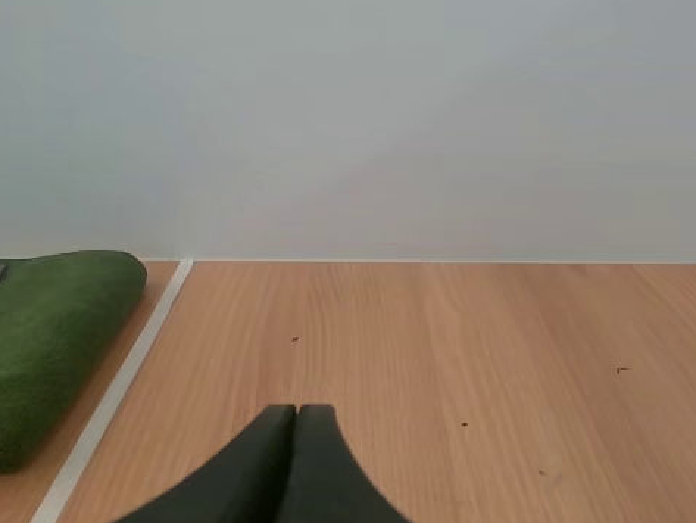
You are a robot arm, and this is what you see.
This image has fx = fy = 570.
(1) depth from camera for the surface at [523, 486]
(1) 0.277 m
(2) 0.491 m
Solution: (1)
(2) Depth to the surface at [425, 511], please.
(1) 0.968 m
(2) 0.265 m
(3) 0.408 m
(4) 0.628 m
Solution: (2)
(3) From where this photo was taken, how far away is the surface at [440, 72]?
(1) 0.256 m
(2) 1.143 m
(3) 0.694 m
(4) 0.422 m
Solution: (4)
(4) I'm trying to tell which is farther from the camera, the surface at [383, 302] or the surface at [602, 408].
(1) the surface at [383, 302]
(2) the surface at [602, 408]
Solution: (1)
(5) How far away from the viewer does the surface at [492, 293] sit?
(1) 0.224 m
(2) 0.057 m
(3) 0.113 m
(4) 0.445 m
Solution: (4)
